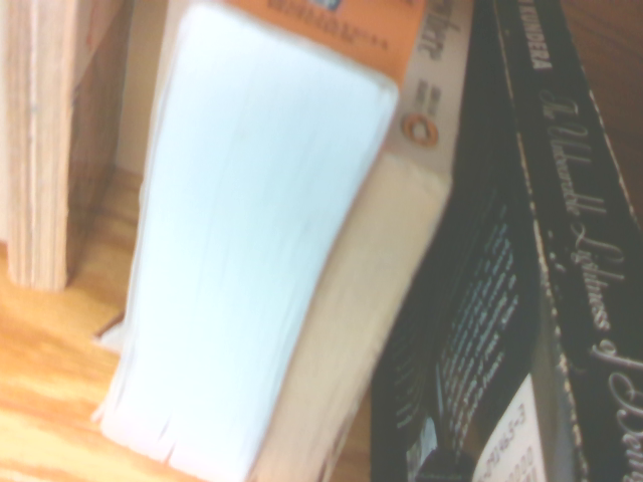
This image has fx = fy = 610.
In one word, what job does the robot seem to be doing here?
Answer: Shelving
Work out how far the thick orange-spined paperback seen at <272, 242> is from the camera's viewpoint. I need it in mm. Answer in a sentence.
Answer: The distance from the camera to the thick orange-spined paperback seen at <272, 242> is 110 mm.
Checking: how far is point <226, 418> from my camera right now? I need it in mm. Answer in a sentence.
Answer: Point <226, 418> is at a depth of 154 mm.
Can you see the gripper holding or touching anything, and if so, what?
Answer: Nothing that can be seen
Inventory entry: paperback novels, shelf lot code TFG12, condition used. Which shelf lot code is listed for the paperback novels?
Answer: TFG12
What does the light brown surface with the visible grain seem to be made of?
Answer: It seems to be made of wood.
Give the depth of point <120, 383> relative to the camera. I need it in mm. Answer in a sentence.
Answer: The range from the camera to point <120, 383> is 153 mm.
